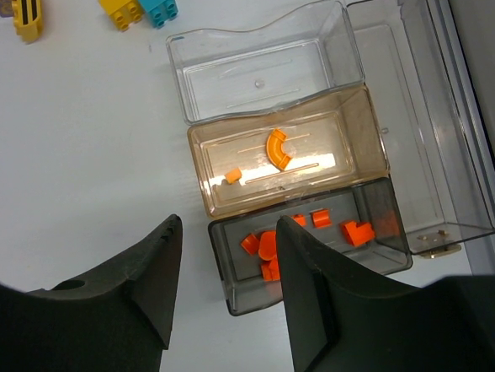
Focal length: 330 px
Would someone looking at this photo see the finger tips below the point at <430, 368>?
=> no
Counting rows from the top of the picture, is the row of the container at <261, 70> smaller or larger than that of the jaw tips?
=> smaller
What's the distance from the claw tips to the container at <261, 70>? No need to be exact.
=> 24 cm
